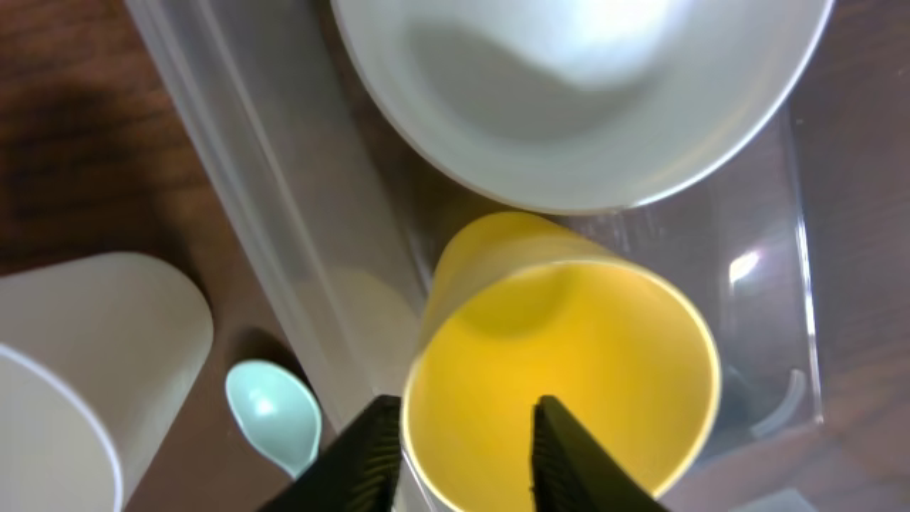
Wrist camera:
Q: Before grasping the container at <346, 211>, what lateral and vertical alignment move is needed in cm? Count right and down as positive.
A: (-4, -1)
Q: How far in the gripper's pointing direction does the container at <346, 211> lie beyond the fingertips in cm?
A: 10
